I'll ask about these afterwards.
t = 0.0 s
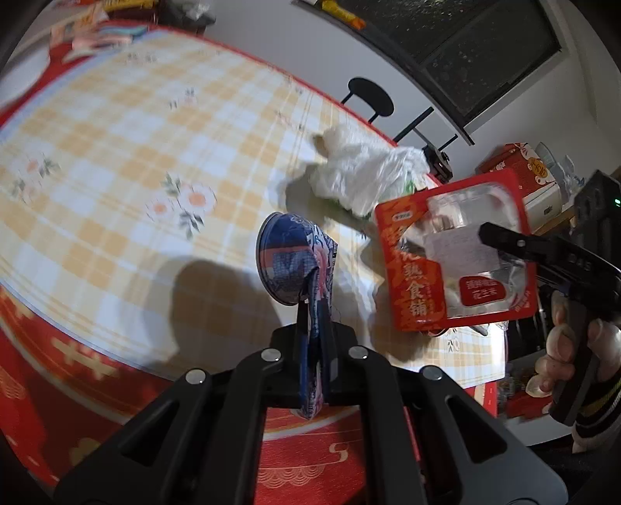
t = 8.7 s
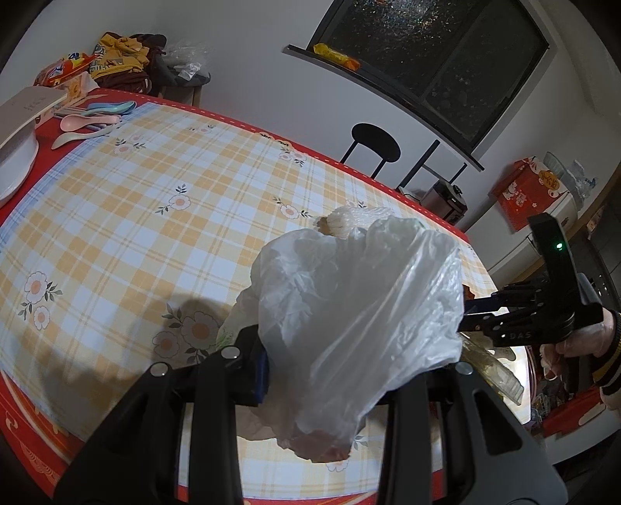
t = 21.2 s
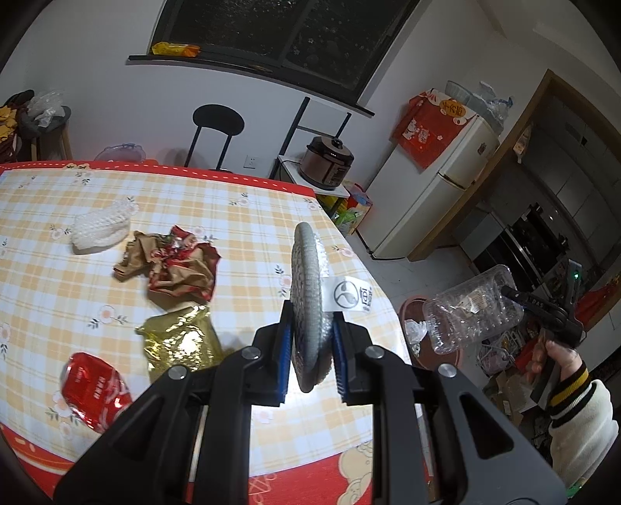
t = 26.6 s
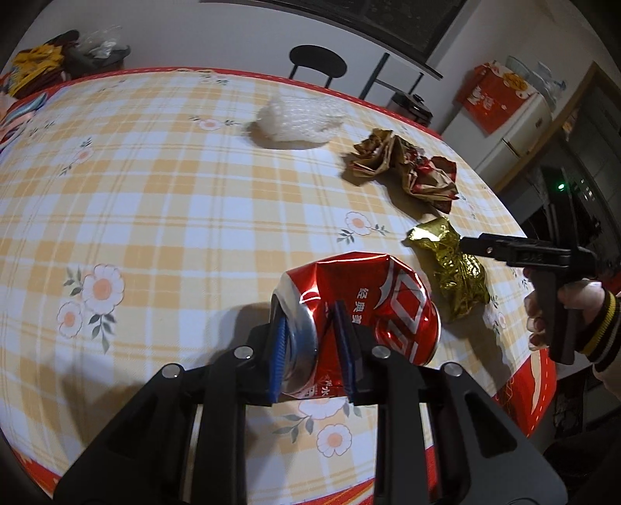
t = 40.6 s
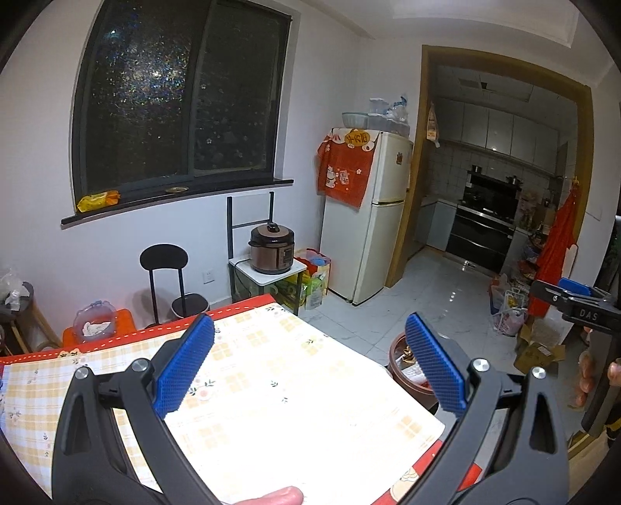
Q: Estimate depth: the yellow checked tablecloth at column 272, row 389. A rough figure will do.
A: 445 millimetres
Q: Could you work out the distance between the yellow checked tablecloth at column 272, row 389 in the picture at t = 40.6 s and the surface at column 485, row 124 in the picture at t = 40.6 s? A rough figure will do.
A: 3720 millimetres
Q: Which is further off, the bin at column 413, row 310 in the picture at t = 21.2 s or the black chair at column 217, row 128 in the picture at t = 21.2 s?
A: The black chair
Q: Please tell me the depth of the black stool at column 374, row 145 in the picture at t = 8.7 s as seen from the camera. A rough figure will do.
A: 977 millimetres
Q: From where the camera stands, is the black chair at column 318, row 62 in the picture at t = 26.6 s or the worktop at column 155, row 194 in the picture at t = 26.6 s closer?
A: The worktop
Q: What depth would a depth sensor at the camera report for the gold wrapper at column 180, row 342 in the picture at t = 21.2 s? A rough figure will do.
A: 260 millimetres
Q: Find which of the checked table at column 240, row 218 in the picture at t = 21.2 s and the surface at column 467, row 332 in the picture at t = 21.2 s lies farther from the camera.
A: The checked table at column 240, row 218 in the picture at t = 21.2 s
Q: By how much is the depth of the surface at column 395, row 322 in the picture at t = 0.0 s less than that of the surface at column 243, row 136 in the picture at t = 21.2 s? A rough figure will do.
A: 1063 millimetres
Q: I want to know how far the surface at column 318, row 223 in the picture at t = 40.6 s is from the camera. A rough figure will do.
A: 2145 millimetres
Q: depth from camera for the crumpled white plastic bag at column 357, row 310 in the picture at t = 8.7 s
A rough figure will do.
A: 76 millimetres
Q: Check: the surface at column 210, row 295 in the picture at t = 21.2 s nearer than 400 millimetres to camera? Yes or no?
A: Yes
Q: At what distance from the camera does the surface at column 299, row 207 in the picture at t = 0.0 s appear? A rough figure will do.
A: 279 millimetres
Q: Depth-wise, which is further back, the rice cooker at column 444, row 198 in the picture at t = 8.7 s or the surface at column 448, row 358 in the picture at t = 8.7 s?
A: The rice cooker at column 444, row 198 in the picture at t = 8.7 s
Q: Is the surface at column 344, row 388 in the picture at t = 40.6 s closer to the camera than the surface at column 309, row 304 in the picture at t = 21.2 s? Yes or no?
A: No
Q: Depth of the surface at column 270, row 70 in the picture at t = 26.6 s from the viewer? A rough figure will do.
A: 972 millimetres
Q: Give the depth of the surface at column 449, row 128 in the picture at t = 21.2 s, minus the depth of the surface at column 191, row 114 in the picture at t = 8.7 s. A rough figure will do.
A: 789 millimetres
